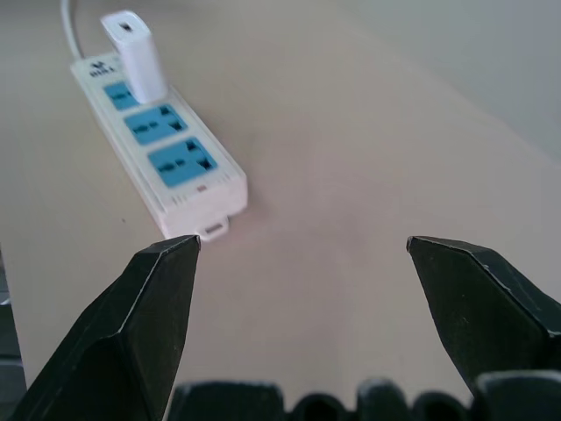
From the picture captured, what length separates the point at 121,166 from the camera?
26.1 cm

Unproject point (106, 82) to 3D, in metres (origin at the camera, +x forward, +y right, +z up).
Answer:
(0.257, -0.127, 0.096)

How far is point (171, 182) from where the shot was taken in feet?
0.68

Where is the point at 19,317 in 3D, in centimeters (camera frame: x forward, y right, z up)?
(18.8, -14.1, -5.9)

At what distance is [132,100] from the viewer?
24.7cm

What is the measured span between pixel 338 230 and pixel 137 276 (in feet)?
0.62

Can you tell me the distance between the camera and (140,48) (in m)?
0.22

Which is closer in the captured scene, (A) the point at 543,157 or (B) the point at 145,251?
(B) the point at 145,251

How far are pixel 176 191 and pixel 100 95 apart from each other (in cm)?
11.0

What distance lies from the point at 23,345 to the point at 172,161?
0.13 meters

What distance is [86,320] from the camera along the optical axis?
0.199 ft

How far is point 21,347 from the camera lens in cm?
18.0

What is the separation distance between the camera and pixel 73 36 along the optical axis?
34.8 centimetres

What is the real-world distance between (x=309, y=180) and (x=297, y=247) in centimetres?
6.3

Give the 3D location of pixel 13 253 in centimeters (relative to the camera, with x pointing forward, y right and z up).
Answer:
(20.8, -16.0, -2.7)

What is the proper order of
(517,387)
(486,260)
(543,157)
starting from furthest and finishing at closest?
(543,157)
(486,260)
(517,387)

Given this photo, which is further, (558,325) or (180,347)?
(180,347)

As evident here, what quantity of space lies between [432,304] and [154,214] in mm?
166

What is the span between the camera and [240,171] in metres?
0.22

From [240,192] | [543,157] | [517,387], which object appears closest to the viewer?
[517,387]

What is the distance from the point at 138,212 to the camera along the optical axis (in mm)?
238

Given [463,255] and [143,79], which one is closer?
[463,255]

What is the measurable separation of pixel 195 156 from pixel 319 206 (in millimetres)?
96
